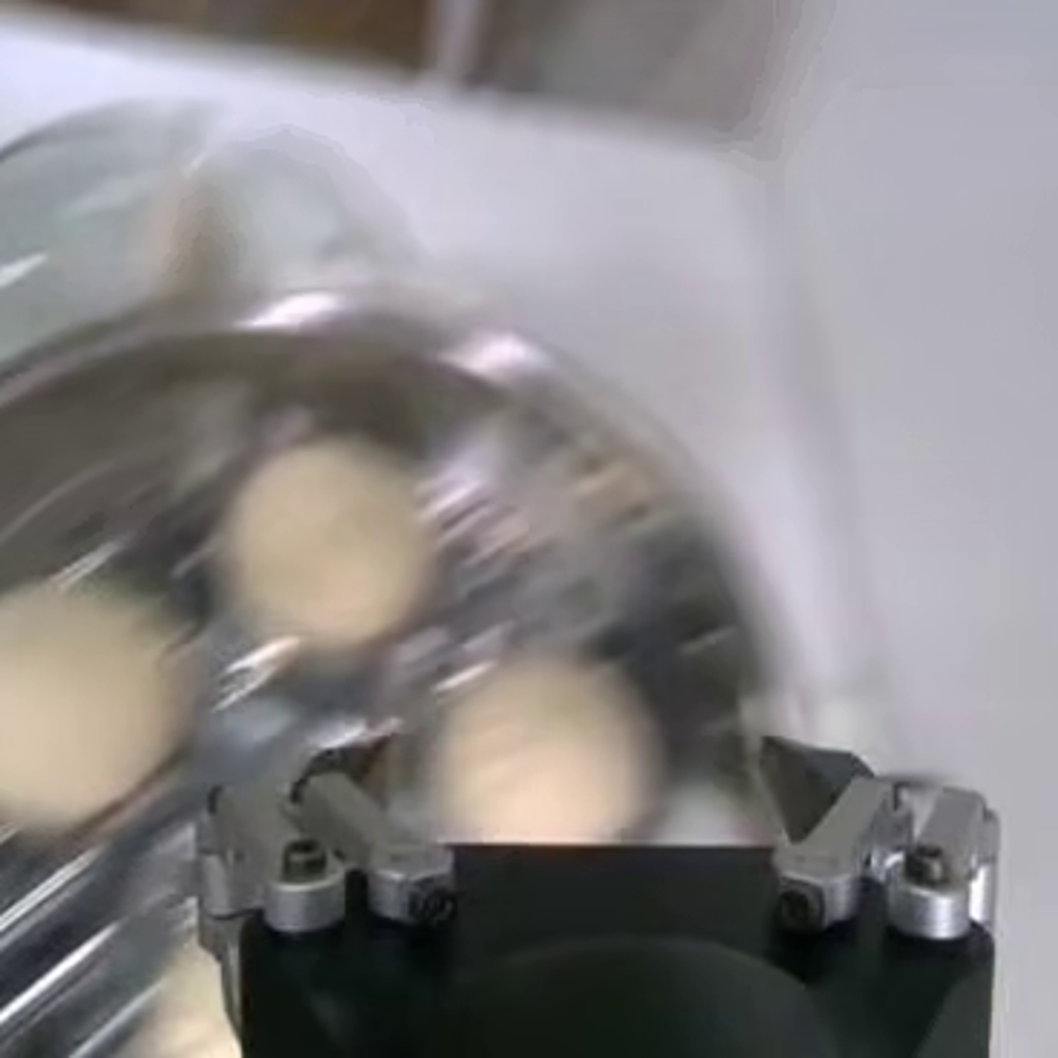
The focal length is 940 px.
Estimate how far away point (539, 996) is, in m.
0.12
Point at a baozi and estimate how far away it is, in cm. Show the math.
Position in the image: (536, 743)
Endpoints: (438, 747), (654, 747)
Size in pixels = 654 − 438 = 216 px
Real size ≈ 7.2 cm
Distance from the camera = focal length × real size ÷ size in pixels = 940 × 7.2 ÷ 216 = 31.3 cm
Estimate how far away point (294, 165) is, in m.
0.64
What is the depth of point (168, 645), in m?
0.33
